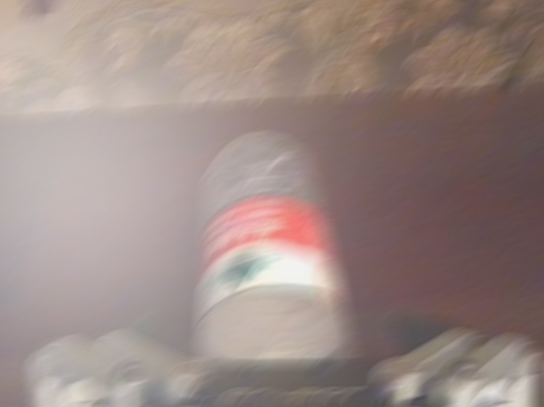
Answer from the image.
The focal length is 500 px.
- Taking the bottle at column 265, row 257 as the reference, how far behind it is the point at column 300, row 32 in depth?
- The camera's distance to the point at column 300, row 32 is greater than its distance to the bottle at column 265, row 257 by 114.5 cm.
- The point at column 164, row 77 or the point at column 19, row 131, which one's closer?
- Between the point at column 19, row 131 and the point at column 164, row 77, the one closer to the camera is the point at column 19, row 131.
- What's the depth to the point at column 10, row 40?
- The estimated depth of the point at column 10, row 40 from the camera is 127.3 cm.
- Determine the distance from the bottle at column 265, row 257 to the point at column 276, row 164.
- In the real scene, the bottle at column 265, row 257 and the point at column 276, row 164 are separated by 7.0 cm, point to point.
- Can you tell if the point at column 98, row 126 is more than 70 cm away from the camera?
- no
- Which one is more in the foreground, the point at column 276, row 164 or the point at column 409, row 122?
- Between the point at column 409, row 122 and the point at column 276, row 164, the nearer to the camera turns out to be the point at column 276, row 164.
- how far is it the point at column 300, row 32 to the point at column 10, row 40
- Taking depth into account, the point at column 300, row 32 and the point at column 10, row 40 are 77.6 cm apart.
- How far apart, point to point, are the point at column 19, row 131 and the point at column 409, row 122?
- The distance separating the point at column 19, row 131 and the point at column 409, row 122 is roughly 34.6 cm.
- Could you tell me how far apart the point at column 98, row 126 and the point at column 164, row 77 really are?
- The straight-line distance between the point at column 98, row 126 and the point at column 164, row 77 is 90.7 cm.
